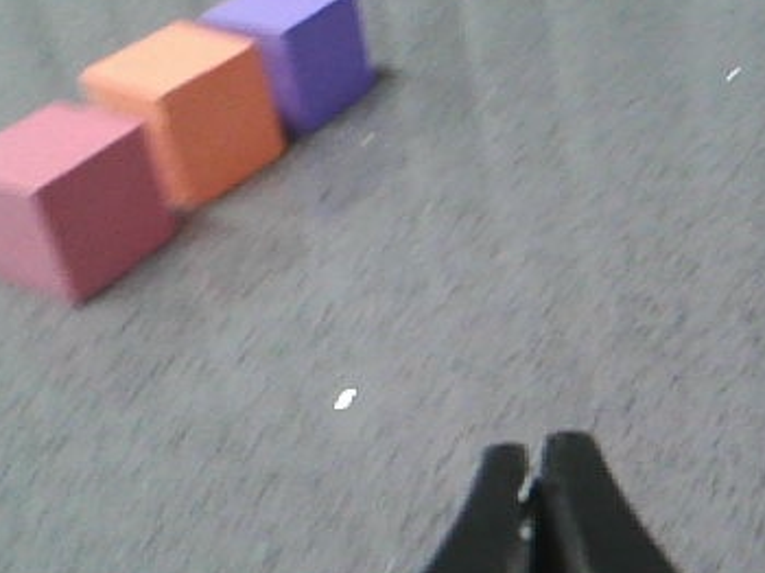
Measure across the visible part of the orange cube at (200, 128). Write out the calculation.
Actual size ≈ 8.5 cm
Edge pixels: (153, 35), (231, 187)
Size in pixels = √((231 − 153)² + (187 − 35)²) = 171 px
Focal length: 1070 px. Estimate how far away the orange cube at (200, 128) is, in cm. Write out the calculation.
Depth = focal length × actual size ÷ size in pixels = 1070 × 8.5 ÷ 171 = 53.2 cm
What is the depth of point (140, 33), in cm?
71.7
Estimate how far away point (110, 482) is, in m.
0.378
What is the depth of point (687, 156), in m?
0.519
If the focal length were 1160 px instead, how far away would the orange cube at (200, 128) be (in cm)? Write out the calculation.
Depth = focal length × actual size ÷ size in pixels = 1160 × 8.5 ÷ 171 = 57.7 cm
